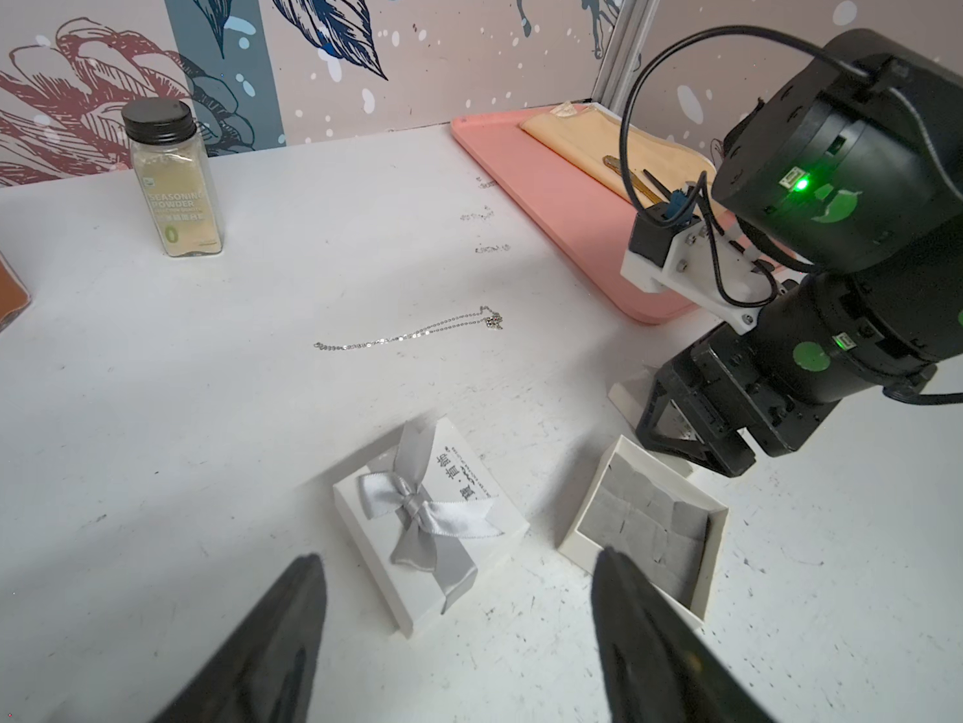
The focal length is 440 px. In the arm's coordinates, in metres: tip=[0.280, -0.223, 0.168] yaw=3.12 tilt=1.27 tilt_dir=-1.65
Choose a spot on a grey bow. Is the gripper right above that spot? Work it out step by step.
Grey bow: at (423, 518)
Going straight down, the gripper lands at: (404, 693)
Error right in the image ≈ 0.002 m
Error up in the image ≈ 0.058 m
Image right, in the arm's axes = (cos(yaw), sin(yaw)) = (cos(3.12), sin(3.12)) = (-1.000, 0.022)
Image up, in the arm's axes = (-sin(yaw), cos(yaw)) = (-0.022, -1.000)
Move = error right * image right + error up * image up = 0.002 * (-1.000, 0.022) + 0.058 * (-0.022, -1.000) = (-0.003, -0.058) m
New position = tip + move = (0.280, -0.223) + (-0.003, -0.058) = (0.277, -0.281) m
Distance to move = sqrt((-0.003)^2 + (-0.058)^2) = 0.058 m
Lined up (within 0.02 m)? 0.058 >= 0.02, so no
